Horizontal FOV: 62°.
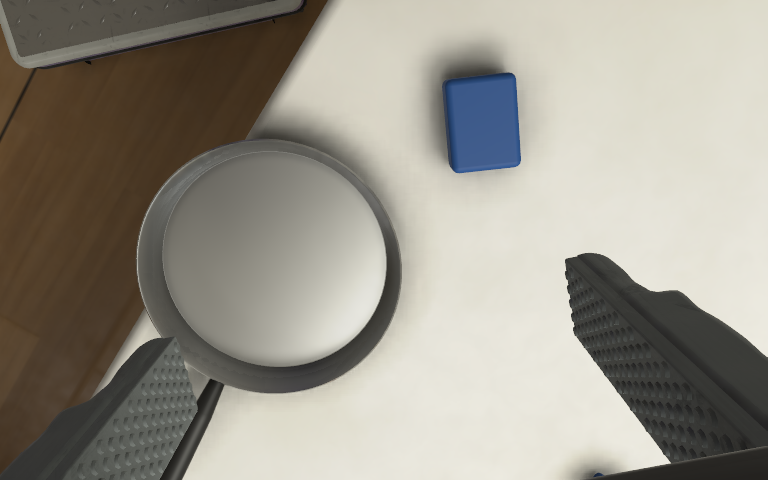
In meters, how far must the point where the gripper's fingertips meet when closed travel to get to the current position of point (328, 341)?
0.453

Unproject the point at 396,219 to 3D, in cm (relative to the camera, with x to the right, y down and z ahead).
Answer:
(1.2, -1.9, 60.4)

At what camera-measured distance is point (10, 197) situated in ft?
4.441

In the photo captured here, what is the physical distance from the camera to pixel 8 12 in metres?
1.083

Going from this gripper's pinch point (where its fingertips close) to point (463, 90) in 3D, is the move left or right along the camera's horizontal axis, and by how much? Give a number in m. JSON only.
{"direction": "right", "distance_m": 0.068}

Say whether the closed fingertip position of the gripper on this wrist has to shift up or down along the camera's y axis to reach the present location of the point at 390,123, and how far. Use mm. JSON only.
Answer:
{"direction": "up", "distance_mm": 133}

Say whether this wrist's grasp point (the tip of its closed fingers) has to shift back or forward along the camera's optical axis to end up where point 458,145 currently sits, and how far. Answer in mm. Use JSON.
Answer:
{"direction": "forward", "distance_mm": 363}

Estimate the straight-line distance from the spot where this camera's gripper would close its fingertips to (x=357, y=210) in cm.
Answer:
41.7

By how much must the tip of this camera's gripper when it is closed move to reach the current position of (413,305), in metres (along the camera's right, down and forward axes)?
(0.031, 0.036, 0.440)

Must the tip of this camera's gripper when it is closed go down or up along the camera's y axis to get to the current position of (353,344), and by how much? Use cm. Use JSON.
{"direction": "down", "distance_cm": 7.4}

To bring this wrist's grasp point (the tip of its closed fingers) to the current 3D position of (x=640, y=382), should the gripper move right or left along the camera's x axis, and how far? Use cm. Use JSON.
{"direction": "right", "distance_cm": 5.4}

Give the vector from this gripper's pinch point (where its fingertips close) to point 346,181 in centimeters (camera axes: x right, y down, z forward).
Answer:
(-3.2, -8.1, 40.6)

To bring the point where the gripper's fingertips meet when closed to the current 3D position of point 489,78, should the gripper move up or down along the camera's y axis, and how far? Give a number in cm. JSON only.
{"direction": "up", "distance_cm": 16.1}

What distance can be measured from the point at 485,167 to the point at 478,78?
7.5 centimetres

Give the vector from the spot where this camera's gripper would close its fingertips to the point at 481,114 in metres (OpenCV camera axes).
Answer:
(0.084, -0.133, 0.357)

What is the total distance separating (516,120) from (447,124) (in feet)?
0.191

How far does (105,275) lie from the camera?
1.394m

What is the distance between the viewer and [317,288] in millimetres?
615

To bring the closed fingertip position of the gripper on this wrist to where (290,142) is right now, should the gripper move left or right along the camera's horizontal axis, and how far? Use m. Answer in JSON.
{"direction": "left", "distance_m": 0.078}

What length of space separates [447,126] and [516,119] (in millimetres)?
58
